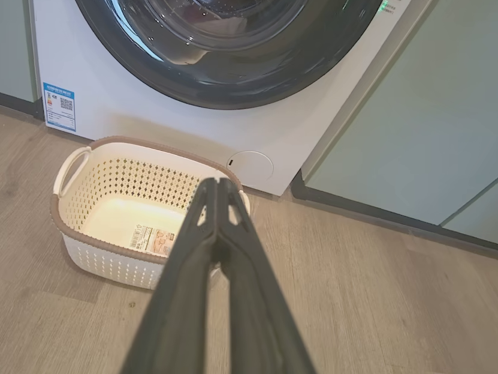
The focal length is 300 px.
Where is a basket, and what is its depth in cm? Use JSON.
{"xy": [122, 200], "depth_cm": 63.8}
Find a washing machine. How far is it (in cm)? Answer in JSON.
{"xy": [207, 42], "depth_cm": 52.6}
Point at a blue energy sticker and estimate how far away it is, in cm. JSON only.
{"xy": [58, 98], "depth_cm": 65.0}
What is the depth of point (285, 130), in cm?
63.5
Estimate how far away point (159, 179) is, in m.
0.63
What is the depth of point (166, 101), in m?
0.62
